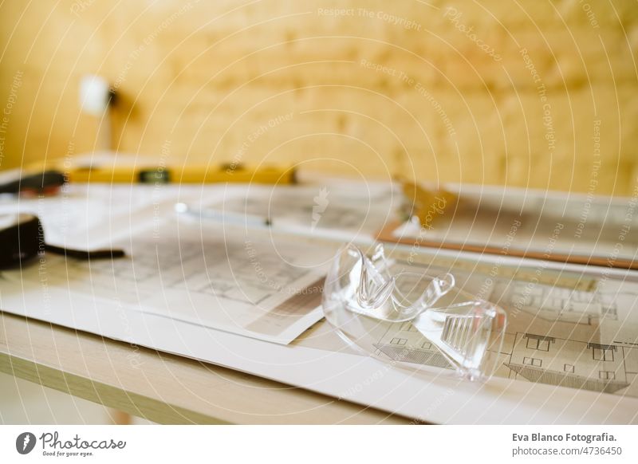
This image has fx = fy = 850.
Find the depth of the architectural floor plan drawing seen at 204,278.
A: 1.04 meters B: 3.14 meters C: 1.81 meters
A

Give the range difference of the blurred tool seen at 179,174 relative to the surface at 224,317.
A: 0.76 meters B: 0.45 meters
B

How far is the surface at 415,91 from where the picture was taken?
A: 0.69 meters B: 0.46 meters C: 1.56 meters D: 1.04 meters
C

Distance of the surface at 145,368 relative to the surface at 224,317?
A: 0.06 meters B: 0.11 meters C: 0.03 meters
B

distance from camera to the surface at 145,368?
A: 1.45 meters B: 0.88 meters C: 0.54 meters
B

